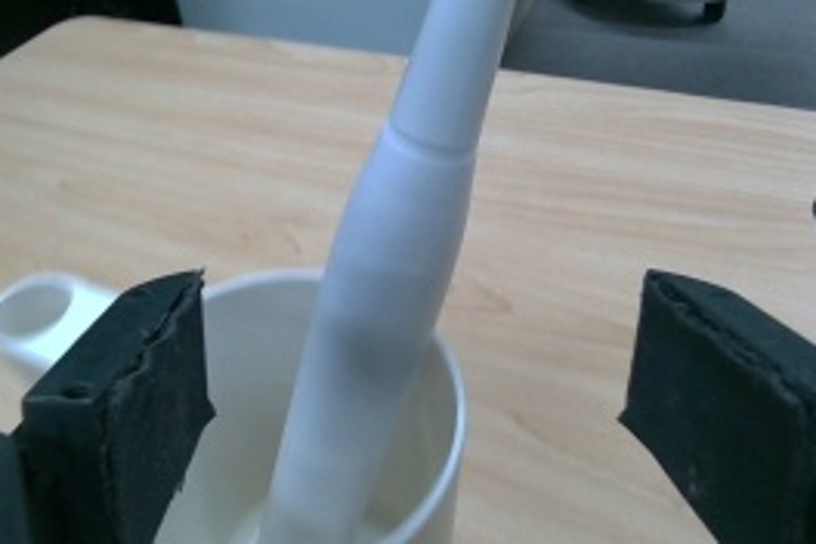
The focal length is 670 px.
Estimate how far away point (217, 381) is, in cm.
16.7
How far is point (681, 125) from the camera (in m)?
0.353
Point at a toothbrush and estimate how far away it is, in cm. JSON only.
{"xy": [391, 267], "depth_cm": 12.0}
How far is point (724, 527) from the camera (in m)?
0.080
